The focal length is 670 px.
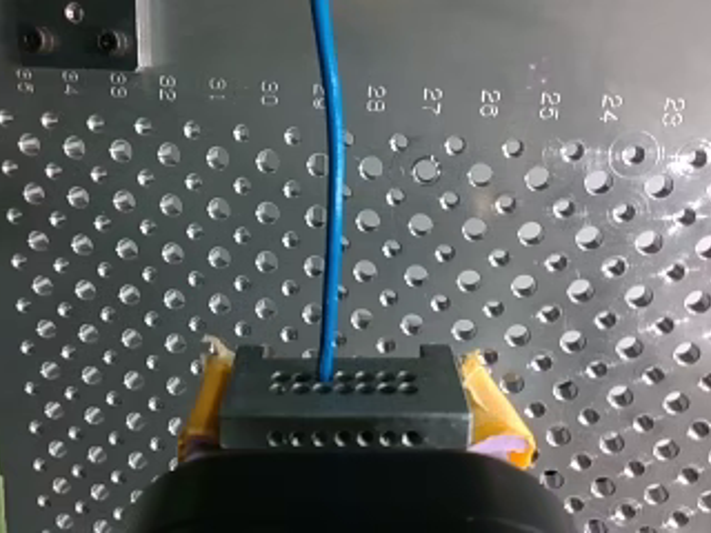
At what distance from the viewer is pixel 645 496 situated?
0.268m

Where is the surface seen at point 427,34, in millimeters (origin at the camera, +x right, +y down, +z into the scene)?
(25, -80, 235)

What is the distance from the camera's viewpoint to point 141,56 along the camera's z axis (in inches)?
9.81

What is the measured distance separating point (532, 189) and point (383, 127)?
58 mm

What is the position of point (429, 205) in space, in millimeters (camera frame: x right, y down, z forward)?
(28, -23, 250)

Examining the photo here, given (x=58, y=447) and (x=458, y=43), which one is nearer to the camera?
(x=458, y=43)

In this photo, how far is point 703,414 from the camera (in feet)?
0.838

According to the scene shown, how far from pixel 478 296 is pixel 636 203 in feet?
0.208

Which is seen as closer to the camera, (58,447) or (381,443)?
(381,443)

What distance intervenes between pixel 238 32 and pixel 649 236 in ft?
0.539

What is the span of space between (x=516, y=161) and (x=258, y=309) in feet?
0.381

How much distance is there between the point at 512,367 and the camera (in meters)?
0.262

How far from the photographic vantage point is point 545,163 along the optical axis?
0.788ft

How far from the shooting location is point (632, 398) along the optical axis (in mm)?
259

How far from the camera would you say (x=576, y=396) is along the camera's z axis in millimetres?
262

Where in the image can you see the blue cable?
(334,223)

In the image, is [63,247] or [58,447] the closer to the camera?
[63,247]

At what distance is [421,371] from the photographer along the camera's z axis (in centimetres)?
11.2
